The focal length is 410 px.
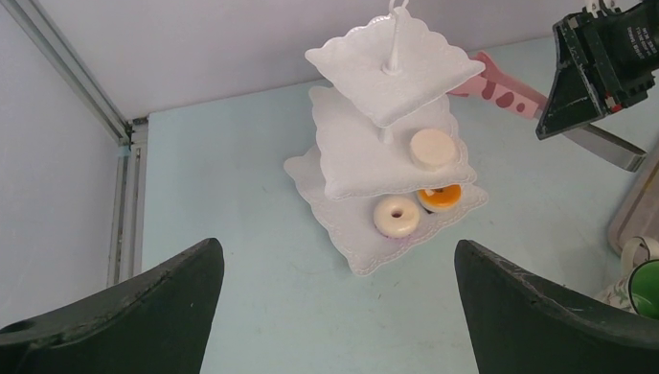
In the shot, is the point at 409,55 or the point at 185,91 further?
the point at 185,91

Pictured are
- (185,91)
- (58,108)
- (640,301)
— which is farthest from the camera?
(185,91)

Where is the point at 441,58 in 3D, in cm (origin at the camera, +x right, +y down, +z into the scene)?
(12.4, -14.1, 45.5)

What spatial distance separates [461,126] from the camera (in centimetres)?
73.6

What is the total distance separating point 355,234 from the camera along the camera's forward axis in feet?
2.040

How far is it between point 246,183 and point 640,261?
0.586 meters

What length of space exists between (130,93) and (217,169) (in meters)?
0.228

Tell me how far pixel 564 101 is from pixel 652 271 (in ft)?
0.822

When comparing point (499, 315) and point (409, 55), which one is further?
point (409, 55)

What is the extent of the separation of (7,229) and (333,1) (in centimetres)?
57.1

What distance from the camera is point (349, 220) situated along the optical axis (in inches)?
25.00

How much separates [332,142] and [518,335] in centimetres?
46.6

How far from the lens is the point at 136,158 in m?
0.786

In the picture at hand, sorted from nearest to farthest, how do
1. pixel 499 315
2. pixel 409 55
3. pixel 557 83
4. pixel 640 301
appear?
pixel 499 315, pixel 557 83, pixel 409 55, pixel 640 301

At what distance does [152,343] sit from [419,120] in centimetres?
52.0

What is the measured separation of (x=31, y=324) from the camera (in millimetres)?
76

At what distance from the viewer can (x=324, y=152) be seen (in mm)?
540

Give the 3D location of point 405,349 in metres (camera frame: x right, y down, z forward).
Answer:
(0.102, 0.218, 0.542)

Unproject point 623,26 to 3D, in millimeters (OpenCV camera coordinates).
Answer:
(253, -138, 348)

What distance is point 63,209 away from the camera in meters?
0.609

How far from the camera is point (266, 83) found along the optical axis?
818 millimetres

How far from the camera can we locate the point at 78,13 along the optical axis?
2.086 ft

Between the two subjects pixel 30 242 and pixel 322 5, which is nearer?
pixel 30 242
